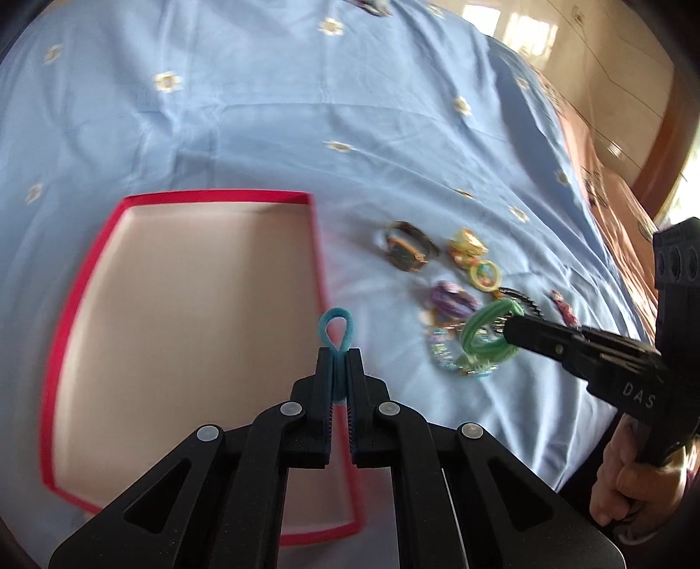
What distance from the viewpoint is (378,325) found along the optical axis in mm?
212

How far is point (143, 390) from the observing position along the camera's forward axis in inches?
5.61

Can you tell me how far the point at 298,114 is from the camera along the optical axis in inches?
15.58

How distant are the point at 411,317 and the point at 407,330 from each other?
0.015 m

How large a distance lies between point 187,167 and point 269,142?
0.130m

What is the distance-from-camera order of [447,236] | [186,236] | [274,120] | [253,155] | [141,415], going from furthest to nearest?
[274,120] → [253,155] → [447,236] → [186,236] → [141,415]

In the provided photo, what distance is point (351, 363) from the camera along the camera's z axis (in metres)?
0.107

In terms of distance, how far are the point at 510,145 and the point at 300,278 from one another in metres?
0.647

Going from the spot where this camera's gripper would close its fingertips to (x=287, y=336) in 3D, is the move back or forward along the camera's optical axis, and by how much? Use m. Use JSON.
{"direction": "forward", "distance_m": 0.064}

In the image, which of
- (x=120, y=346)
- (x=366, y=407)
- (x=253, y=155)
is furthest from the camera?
(x=253, y=155)

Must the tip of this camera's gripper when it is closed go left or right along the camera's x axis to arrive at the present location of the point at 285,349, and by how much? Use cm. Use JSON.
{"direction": "left", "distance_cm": 3.7}

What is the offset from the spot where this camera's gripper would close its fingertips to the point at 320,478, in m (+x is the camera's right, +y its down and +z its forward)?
(-0.010, 0.082, 0.005)

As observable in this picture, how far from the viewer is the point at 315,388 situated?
9.1 cm

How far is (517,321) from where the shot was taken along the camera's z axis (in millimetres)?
136

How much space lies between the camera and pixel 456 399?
6.87 inches

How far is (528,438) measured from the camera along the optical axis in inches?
5.92

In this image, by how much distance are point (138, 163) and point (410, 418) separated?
18.53 inches

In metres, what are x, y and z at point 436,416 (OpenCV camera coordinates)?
(0.069, 0.089, 0.164)

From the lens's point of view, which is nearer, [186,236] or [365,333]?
[365,333]

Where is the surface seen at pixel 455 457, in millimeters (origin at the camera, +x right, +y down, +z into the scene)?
(35, 50, 62)

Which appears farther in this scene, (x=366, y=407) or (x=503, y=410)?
(x=503, y=410)

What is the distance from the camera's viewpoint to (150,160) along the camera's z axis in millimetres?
312

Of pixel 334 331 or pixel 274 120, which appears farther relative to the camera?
pixel 274 120

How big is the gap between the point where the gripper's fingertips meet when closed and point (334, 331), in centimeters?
6.2

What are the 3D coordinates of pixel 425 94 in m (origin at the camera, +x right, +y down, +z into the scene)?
(0.187, -0.408, 0.441)

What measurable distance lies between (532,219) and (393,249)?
0.359 metres

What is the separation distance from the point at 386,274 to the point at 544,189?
1.878 feet
